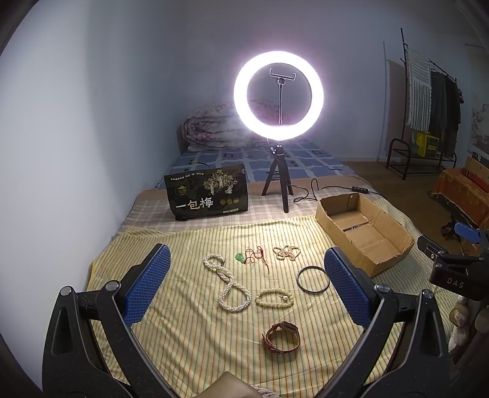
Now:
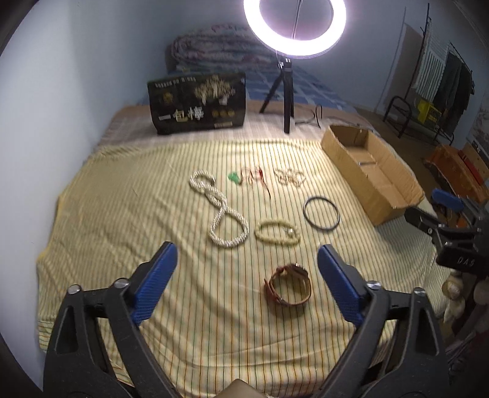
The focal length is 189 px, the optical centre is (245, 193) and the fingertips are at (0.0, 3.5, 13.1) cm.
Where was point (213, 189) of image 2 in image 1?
[223, 268]
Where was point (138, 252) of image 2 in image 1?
[164, 314]
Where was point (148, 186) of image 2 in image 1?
[171, 264]
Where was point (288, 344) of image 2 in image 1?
[282, 382]
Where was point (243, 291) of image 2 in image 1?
[246, 343]
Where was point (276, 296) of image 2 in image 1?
[271, 345]
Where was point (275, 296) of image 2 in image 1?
[270, 345]
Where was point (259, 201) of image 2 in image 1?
[260, 275]
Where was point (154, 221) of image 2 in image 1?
[176, 292]
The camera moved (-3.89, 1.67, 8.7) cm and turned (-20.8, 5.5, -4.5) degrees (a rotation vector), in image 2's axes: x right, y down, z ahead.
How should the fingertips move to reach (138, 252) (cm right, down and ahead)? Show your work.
In image 1: (164, 314)
Lens distortion: too large to triangulate
Estimated depth: about 24.1 cm
Right of the camera: about -15.9 cm
Down from the camera: about 8.9 cm
Offset = (right, down, depth) - fingertips = (-15.9, 8.9, 24.1) - (0.0, 3.5, 13.1) = (-15.9, 5.4, 11.0) cm
Between the fingers? no
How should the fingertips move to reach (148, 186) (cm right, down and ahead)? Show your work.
In image 1: (171, 264)
Lens distortion: too large to triangulate
Estimated depth: about 32.1 cm
Right of the camera: about -18.0 cm
Down from the camera: about -1.3 cm
Offset = (right, down, depth) - fingertips = (-18.0, -1.3, 32.1) - (0.0, 3.5, 13.1) = (-18.0, -4.8, 19.0) cm
Between the fingers? no
